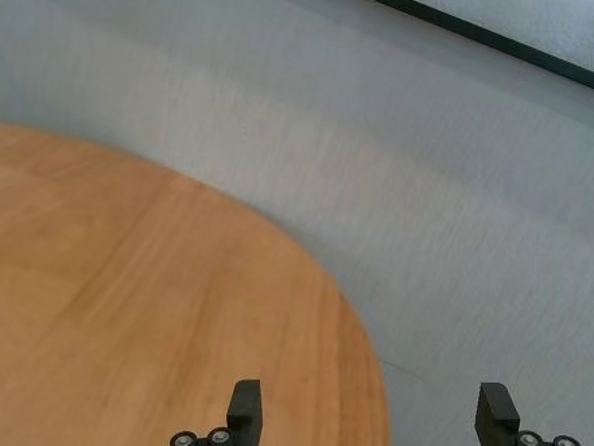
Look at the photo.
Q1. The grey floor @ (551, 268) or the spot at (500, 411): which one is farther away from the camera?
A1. grey floor @ (551, 268)

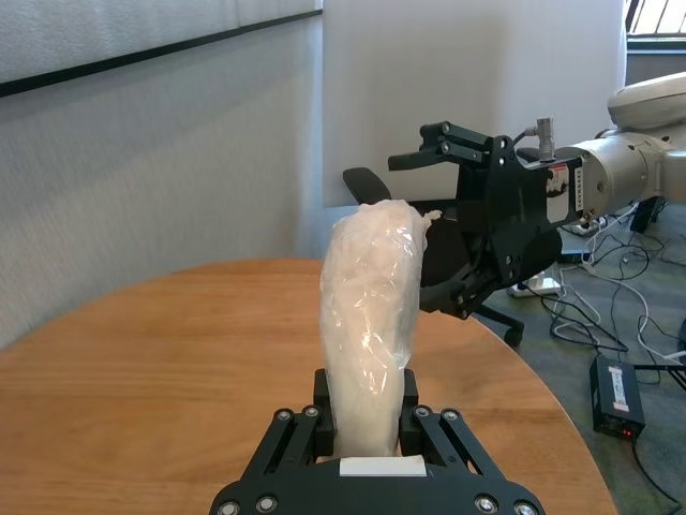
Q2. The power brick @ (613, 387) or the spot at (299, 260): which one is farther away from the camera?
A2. power brick @ (613, 387)

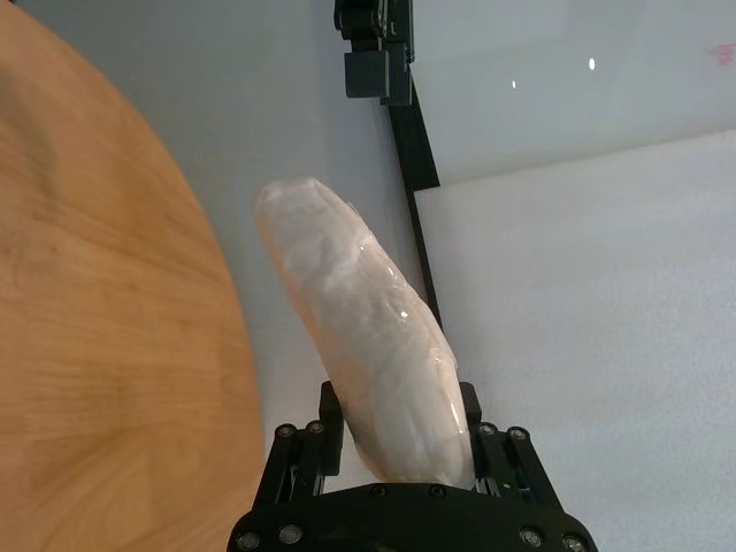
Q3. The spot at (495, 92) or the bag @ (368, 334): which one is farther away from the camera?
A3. spot at (495, 92)

